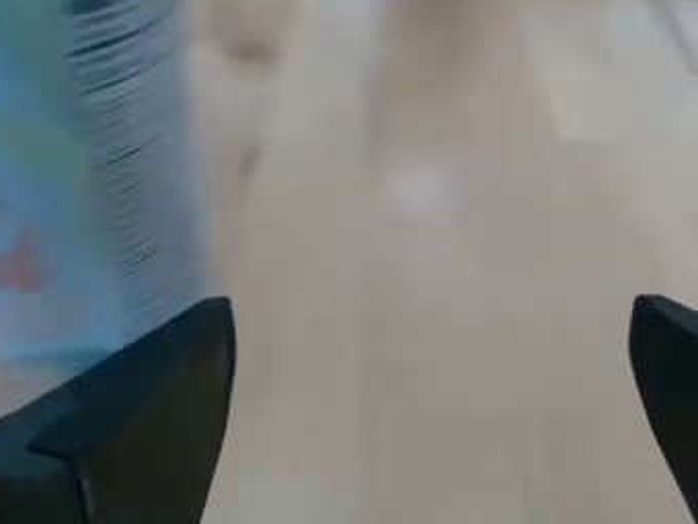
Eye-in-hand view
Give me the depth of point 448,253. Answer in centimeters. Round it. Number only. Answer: 26
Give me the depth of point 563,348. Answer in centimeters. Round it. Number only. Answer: 23
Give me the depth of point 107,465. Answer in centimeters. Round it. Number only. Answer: 7
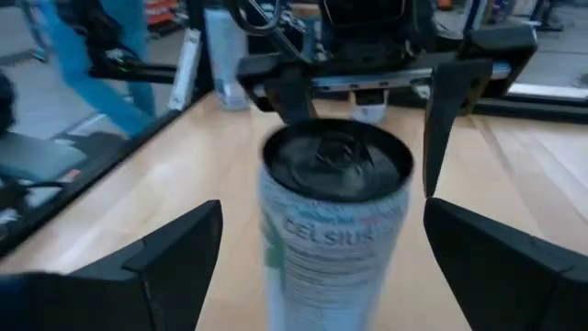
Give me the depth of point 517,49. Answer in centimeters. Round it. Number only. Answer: 17
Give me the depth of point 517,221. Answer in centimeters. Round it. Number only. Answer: 30
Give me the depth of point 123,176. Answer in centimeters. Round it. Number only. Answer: 36
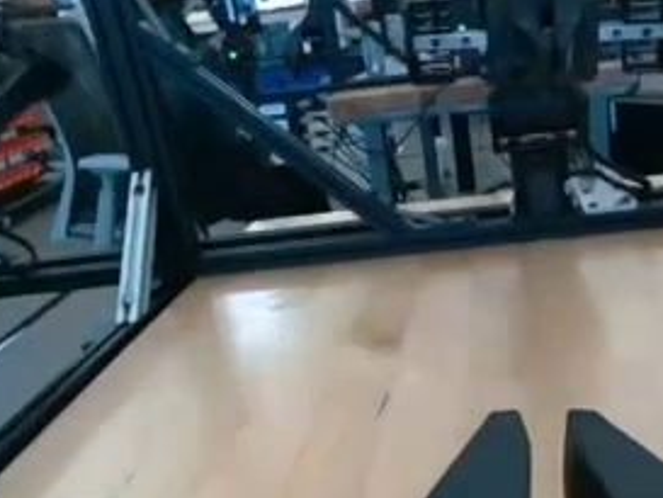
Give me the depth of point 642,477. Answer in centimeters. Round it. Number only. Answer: 8
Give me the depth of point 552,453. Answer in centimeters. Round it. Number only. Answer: 40
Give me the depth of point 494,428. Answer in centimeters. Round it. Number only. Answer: 9
